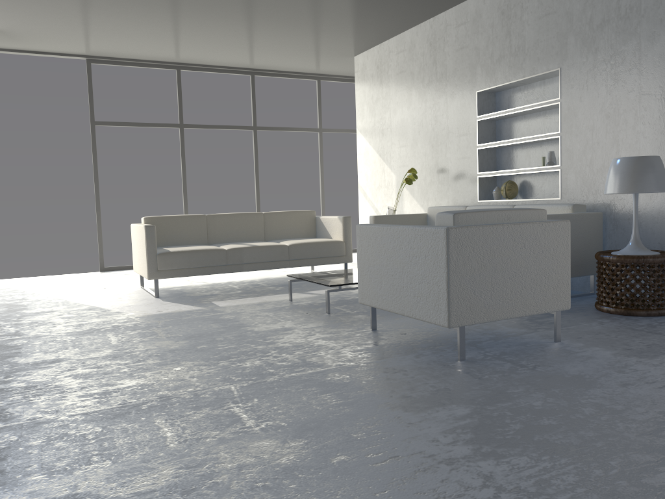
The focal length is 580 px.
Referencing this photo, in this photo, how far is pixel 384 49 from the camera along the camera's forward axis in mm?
6454

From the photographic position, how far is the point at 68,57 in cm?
655

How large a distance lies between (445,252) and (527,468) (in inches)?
43.8

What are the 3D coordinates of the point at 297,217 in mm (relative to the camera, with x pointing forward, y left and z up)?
(5812, 357, 318)

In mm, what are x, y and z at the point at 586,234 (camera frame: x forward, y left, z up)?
(3974, -1750, 105)

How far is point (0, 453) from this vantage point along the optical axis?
1721mm

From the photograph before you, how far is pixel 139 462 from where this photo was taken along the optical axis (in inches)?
64.0

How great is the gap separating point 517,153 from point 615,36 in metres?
1.33

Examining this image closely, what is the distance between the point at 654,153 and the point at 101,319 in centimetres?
376

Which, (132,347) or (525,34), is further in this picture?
(525,34)

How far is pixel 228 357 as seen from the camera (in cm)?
274

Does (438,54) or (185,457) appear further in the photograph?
(438,54)

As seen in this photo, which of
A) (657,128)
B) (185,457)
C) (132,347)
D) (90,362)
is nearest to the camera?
(185,457)

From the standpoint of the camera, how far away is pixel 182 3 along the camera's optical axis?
503cm

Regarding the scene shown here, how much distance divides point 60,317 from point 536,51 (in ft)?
13.3

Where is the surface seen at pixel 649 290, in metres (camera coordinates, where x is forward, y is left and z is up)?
(3.32, -1.83, -0.23)

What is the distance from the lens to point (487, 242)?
2550 mm

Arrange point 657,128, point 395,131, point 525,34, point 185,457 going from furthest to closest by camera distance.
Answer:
1. point 395,131
2. point 525,34
3. point 657,128
4. point 185,457

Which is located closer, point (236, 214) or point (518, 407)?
point (518, 407)

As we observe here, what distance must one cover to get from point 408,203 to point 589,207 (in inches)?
90.7

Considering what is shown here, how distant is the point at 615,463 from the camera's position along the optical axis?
1521 mm

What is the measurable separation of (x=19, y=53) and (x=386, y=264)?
5.52 meters

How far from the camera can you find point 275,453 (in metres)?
1.66
